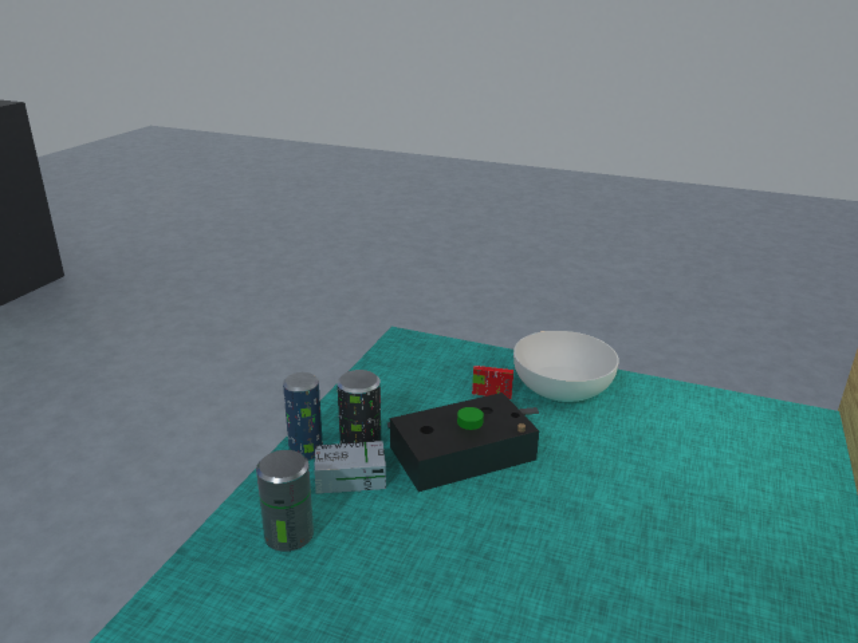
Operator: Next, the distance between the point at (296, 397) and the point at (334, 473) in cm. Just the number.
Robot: 12.5
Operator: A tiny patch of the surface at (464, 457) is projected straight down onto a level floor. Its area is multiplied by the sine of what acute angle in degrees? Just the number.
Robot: 1
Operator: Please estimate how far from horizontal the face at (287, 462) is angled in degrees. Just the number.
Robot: 0
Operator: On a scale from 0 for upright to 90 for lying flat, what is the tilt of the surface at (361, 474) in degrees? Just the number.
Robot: 1
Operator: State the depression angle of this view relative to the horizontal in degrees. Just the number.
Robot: 27
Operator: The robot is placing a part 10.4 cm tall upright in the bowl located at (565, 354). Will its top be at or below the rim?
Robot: no
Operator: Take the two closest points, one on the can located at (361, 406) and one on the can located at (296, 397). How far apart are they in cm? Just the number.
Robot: 2.7
